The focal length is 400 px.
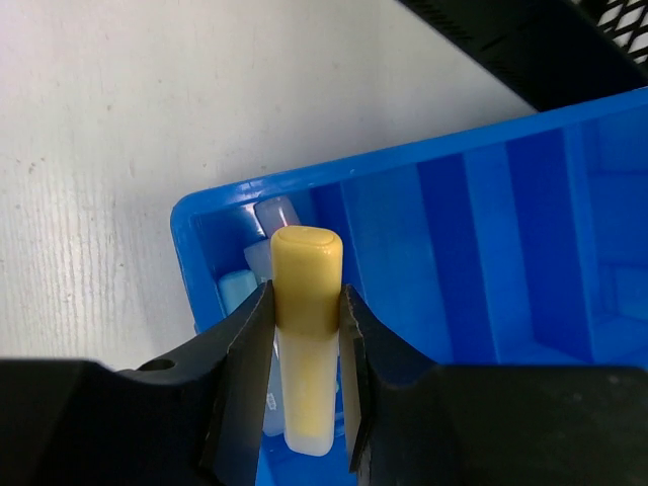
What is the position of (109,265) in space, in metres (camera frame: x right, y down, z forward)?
(-0.135, 0.010, 0.247)

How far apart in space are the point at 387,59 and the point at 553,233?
179 mm

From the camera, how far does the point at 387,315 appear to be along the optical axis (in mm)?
302

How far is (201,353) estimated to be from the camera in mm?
82

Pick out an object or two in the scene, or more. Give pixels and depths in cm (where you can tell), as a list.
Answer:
- tray (486, 233)
- yellow highlighter (307, 273): 13.1 cm

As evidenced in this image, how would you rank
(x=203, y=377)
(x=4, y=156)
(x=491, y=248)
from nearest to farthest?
1. (x=203, y=377)
2. (x=4, y=156)
3. (x=491, y=248)

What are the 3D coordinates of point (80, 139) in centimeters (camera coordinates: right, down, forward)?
(-14.6, -6.6, 23.6)

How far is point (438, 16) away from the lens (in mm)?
279

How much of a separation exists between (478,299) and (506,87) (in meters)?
0.175

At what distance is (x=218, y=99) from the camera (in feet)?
0.839

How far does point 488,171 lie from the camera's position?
0.314m

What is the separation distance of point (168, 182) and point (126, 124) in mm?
43

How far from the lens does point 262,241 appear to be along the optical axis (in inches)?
9.66

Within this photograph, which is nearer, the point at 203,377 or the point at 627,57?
the point at 203,377

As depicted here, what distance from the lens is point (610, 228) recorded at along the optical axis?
1.094 ft

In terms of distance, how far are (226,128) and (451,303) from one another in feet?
0.677

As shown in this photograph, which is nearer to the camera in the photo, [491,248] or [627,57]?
[627,57]

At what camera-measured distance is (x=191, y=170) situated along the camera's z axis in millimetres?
256
